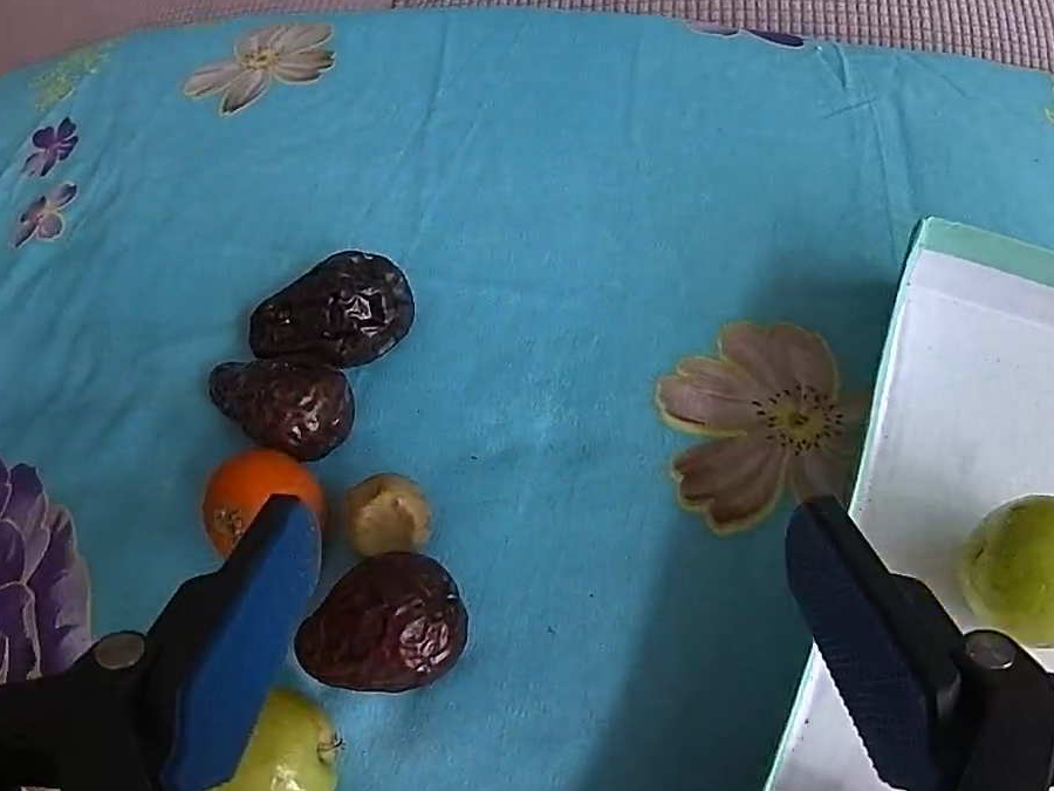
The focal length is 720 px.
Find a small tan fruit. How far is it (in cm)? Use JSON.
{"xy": [388, 512], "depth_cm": 18.1}
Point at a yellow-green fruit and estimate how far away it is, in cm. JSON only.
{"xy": [279, 770], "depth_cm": 13.4}
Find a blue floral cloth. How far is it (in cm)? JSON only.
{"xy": [552, 213], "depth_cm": 26.3}
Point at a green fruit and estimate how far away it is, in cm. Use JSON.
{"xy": [1044, 571], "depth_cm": 13.0}
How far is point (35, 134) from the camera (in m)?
0.345
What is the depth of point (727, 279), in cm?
23.8
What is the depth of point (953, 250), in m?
0.205
